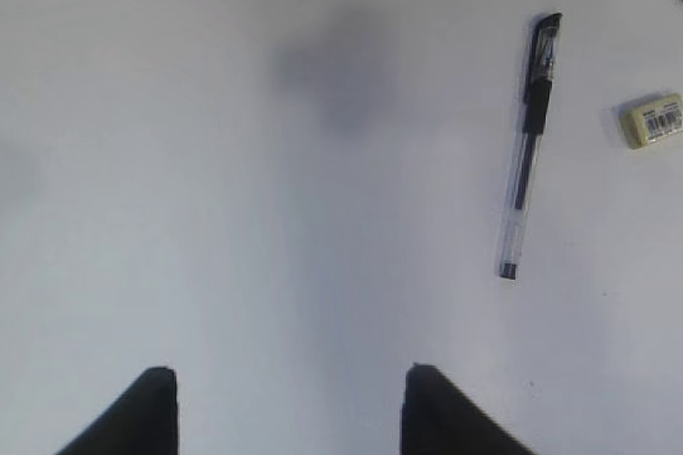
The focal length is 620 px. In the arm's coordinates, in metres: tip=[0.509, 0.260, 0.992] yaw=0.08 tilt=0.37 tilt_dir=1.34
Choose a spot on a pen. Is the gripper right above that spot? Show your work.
Pen: pixel (547, 29)
Spot straight below the gripper: (237, 298)
Gap right in the image ≈ 0.172 m
Gap up in the image ≈ 0.152 m
Image right, in the arm's axes = (cos(yaw), sin(yaw)) = (cos(0.08), sin(0.08)) = (0.997, 0.080)
Image up, in the arm's axes = (-sin(yaw), cos(yaw)) = (-0.080, 0.997)
Move = gap right × image right + gap up × image up = 0.172 × (0.997, 0.080) + 0.152 × (-0.080, 0.997) = (0.159, 0.165) m
Target = tip + move = (0.509, 0.260) + (0.159, 0.165) = (0.668, 0.425) m
Distance to move = √(0.159² + 0.165²) = 0.229 m
Lined up (within 0.02 m)? 0.229 ≥ 0.02, so no
